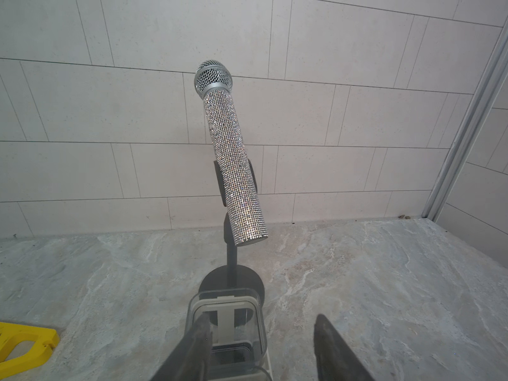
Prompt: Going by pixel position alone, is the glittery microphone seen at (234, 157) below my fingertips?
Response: no

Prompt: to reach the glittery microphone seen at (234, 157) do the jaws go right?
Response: no

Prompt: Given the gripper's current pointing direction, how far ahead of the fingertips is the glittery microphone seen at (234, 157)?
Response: 6.9 inches

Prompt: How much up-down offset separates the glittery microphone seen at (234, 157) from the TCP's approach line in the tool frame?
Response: 0.7 inches up

